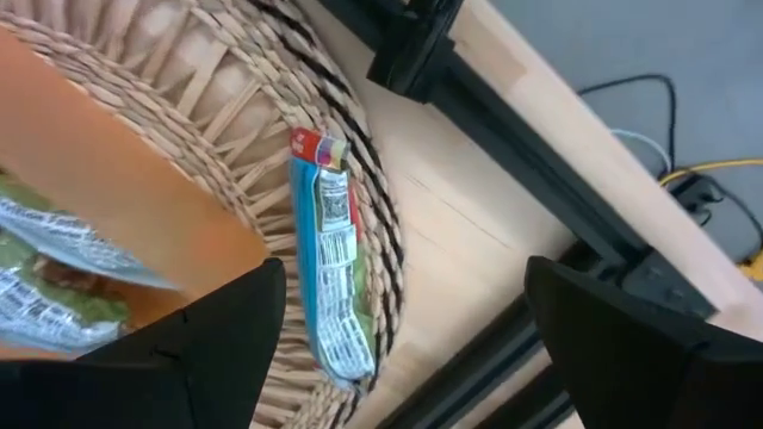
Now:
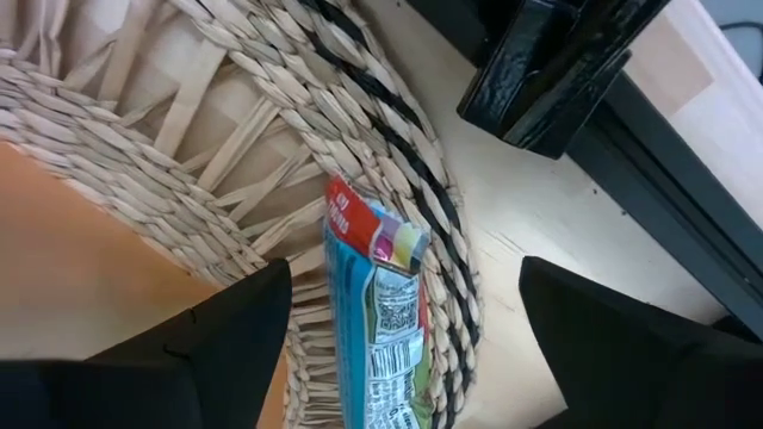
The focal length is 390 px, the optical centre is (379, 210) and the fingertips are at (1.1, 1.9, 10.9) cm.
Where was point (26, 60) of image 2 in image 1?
[99, 51]
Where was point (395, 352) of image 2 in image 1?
[336, 242]
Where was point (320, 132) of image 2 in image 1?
[287, 100]
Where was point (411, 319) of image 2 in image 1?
[345, 212]
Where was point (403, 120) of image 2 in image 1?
[339, 91]
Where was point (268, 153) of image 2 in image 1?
[252, 115]
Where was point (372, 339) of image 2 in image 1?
[320, 227]
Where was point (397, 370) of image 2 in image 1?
[339, 260]
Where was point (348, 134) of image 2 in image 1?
[305, 101]
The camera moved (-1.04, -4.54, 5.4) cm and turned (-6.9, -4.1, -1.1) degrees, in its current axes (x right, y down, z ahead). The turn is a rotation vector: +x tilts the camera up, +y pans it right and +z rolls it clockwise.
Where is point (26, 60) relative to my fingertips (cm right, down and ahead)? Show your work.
Match in image 1: (99, 51)
Lens distortion: small
Corrected for the turn = (99, 51) rotated by (6.9, 4.1, 1.1) degrees = (128, -3)
Disparity in x = 128 - 26 = 102 px
Pixels from centre = 128 - 379 = -251 px
Depth = (focal length * move right - pixels from centre * move ahead) / disparity = (390 * (-1.04) - (-251) * 5.4) / 102 = (-405.6 - (-1355.4)) / 102 = 949.8 / 102 = 9.3 cm
Right of the camera ≈ -8.6 cm
Down from the camera ≈ -3.7 cm
From the fingertips = (right, down, depth) - fingertips = (-8.6, -3.7, 9.3) - (1.1, 1.9, 10.9) = (-9.7, -5.6, -1.6) cm
Between the fingers? no
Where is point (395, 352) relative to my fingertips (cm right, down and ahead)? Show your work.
Match in image 1: (336, 242)
Lens distortion: small
Corrected for the turn = (336, 242) rotated by (6.9, 4.1, 1.1) degrees = (364, 194)
Disparity in y = 194 - 352 = -158 px
Pixels from centre = 194 - 210 = -16 px
Depth = (focal length * move down - pixels from centre * move ahead) / disparity = (390 * (-4.54) - (-16) * 5.4) / (-158) = (-1770.6 - (-86.4)) / (-158) = -1684.2 / (-158) = 10.7 cm
Right of the camera = (x - centre x) * depth / focal length = (395 - 379) * 10.7 / 390 = 0.4 cm
Down from the camera = (y - centre y) * depth / focal length = (352 - 210) * 10.7 / 390 = 3.9 cm
From the fingertips = (right, down, depth) - fingertips = (0.4, 3.9, 10.7) - (1.1, 1.9, 10.9) = (-0.7, 2.0, -0.2) cm
Between the fingers? maybe
